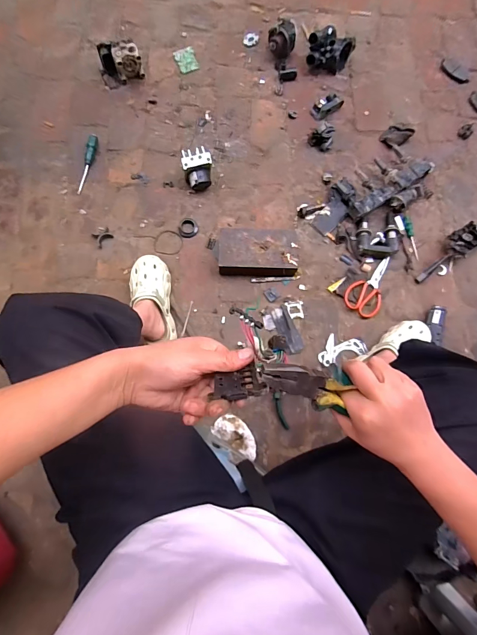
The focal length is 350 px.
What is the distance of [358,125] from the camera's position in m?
1.11

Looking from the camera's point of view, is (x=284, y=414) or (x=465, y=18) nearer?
(x=284, y=414)

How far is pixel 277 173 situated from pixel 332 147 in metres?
0.20

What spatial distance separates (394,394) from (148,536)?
1.028 feet

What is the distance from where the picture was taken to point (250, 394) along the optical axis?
0.31 meters

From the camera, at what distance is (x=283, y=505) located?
50.4 cm

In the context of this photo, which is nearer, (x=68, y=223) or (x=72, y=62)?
(x=68, y=223)

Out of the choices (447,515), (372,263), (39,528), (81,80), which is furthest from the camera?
(81,80)

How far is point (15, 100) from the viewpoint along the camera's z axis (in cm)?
108.8

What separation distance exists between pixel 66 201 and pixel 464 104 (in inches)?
50.24

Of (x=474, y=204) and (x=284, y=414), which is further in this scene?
(x=474, y=204)

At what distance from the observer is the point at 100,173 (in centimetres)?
106.0

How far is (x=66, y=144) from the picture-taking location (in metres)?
1.07

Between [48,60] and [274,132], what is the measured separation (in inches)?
30.20

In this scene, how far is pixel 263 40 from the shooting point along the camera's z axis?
1157 millimetres

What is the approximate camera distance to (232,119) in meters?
1.10

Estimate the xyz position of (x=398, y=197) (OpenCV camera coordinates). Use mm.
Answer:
(464, -347, 1007)

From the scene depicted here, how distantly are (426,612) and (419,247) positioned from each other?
36.32 inches

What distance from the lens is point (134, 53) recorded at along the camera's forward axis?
1059 millimetres

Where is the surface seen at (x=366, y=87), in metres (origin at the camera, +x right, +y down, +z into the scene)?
(0.418, -0.752, 1.137)

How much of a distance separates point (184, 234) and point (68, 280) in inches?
13.67

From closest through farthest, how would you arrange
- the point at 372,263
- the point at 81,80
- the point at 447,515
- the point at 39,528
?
the point at 447,515
the point at 39,528
the point at 372,263
the point at 81,80

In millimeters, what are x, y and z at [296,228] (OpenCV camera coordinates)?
(174, -268, 1045)
